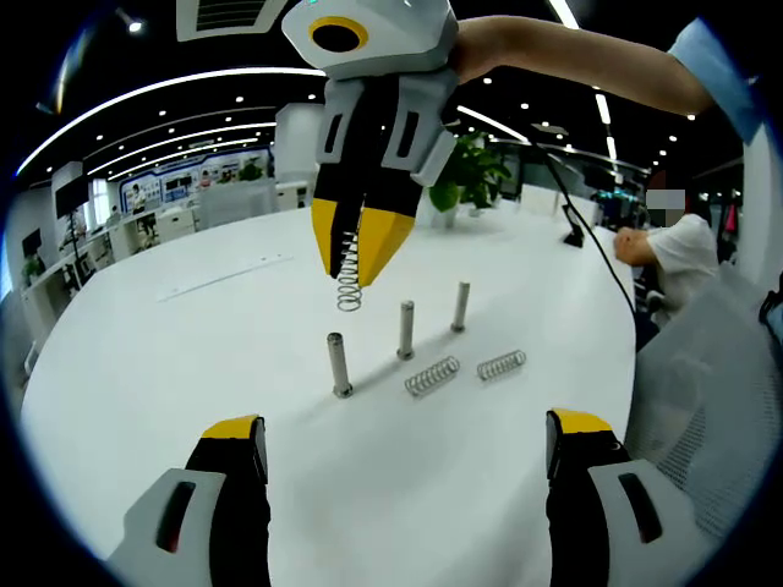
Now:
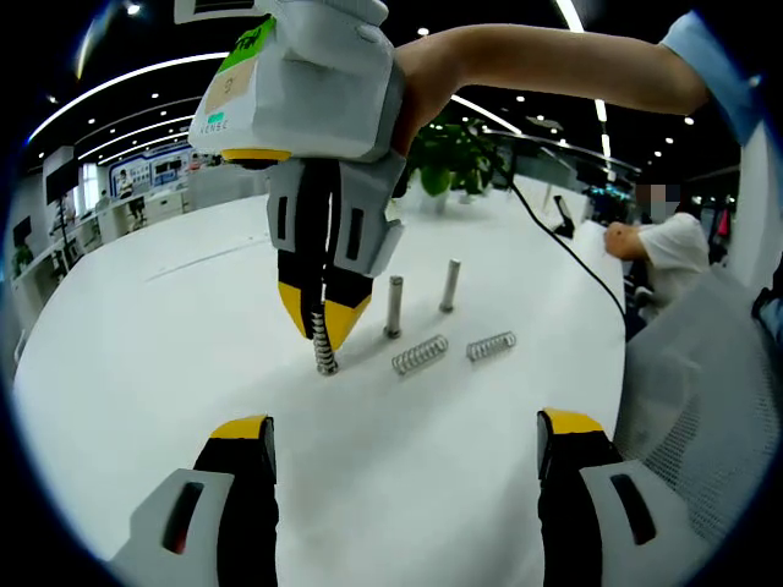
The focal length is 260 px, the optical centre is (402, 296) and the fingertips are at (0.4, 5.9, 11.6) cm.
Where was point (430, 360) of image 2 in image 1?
[442, 381]
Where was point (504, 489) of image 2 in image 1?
[514, 500]
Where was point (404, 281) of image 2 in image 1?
[415, 306]
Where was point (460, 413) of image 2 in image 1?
[471, 432]
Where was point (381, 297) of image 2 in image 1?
[393, 319]
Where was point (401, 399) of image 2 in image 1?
[413, 418]
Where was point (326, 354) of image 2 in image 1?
[341, 374]
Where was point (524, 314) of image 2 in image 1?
[534, 329]
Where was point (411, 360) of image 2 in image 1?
[424, 381]
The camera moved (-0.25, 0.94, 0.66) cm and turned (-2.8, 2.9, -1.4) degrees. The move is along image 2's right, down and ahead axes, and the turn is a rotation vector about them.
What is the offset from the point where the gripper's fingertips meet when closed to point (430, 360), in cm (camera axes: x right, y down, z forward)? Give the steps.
In image 1: (442, 381)
Lens distortion: small
Without the rotation = (442, 381) rotated by (2.8, -2.9, 1.4) degrees = (426, 367)
Shift in y = 367 − 360 = 7 px, too small to triangulate
Depth ≈ 22.2 cm
Right of the camera ≈ 2.5 cm
Down from the camera ≈ 5.6 cm
From the fingertips = (right, down, depth) − fingertips = (2.5, 5.6, 22.2) − (0.4, 5.9, 11.6) = (2.1, -0.3, 10.6) cm
Between the fingers? no
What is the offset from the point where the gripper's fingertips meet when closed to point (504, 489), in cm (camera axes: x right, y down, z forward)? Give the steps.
In image 1: (514, 500)
Lens distortion: too large to triangulate
Depth ≈ 12.1 cm
Right of the camera ≈ 6.5 cm
Down from the camera ≈ 12.2 cm
From the fingertips = (right, down, depth) − fingertips = (6.5, 12.2, 12.1) − (0.4, 5.9, 11.6) = (6.1, 6.3, 0.5) cm
Between the fingers? no
